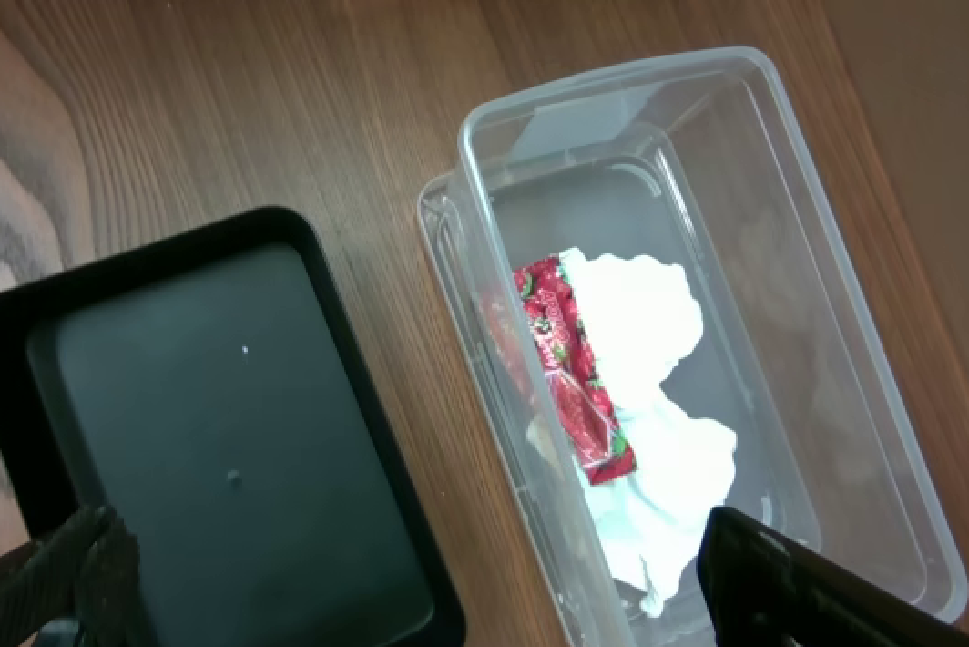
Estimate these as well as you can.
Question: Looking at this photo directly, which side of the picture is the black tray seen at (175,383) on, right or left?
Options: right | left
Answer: left

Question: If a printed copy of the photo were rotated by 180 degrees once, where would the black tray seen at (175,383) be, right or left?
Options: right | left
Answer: right

